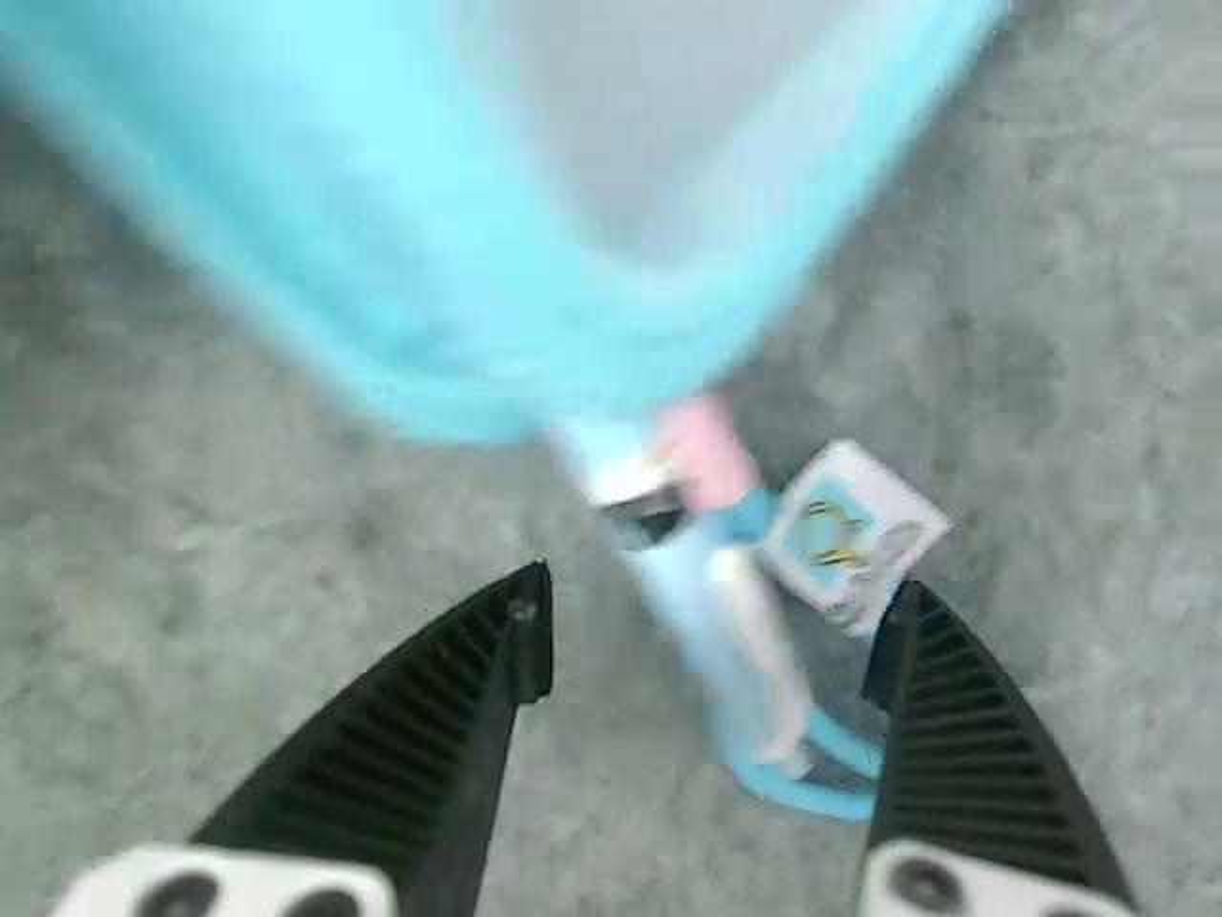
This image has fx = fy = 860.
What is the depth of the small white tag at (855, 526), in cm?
16.8
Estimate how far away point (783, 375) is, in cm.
16.6
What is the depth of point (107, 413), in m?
0.145
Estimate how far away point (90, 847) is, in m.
0.157
